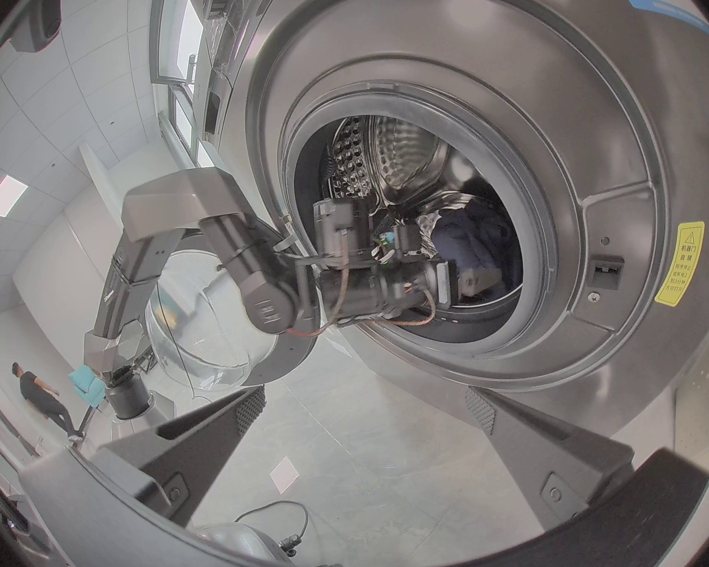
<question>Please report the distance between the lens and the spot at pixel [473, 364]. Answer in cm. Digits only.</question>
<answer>24.7</answer>
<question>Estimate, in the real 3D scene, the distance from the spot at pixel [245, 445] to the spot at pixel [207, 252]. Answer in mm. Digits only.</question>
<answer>755</answer>
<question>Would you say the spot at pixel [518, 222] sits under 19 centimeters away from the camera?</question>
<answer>yes</answer>
